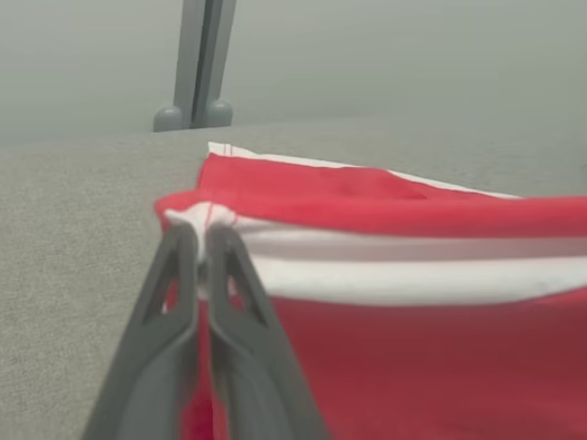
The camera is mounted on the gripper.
What's the depth of the spot at (426, 132) in this frame?
48.7 cm

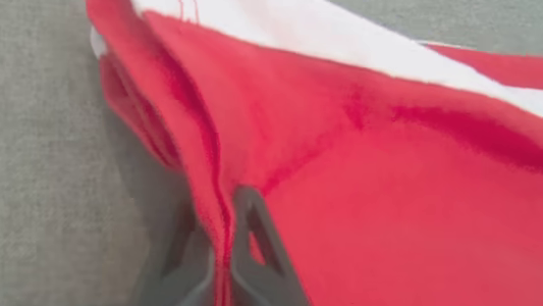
What's the depth of the spot at (270, 277) in this frame?
8.1 cm

